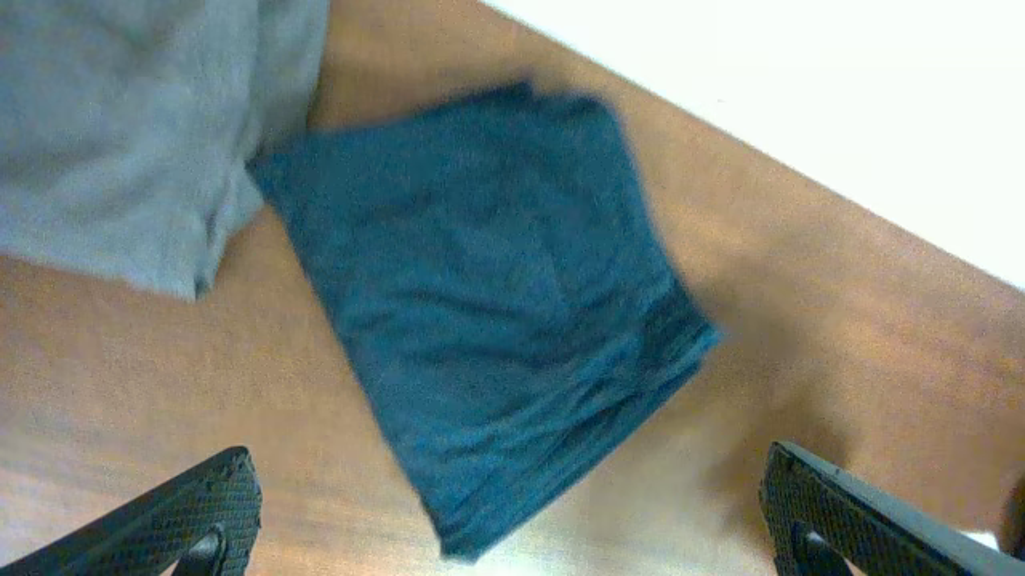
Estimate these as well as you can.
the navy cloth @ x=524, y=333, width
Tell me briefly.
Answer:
The navy cloth @ x=524, y=333: about 27.1 centimetres.
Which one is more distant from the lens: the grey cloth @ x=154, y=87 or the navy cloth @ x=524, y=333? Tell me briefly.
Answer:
The navy cloth is more distant.
